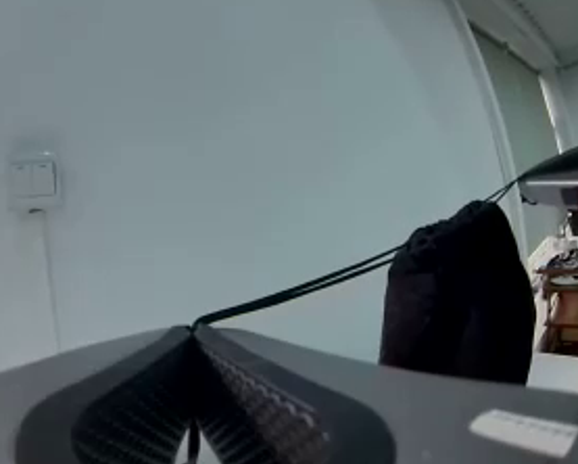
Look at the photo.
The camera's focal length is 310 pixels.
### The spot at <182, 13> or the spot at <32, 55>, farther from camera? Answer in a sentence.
The spot at <182, 13> is the farther one.

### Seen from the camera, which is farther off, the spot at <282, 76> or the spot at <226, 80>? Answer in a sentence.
The spot at <282, 76> is farther.

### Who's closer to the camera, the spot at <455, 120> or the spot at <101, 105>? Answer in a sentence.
The spot at <101, 105> is closer.

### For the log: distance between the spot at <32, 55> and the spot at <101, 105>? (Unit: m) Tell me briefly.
Somewhere around 0.167m.

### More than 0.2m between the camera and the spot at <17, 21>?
yep

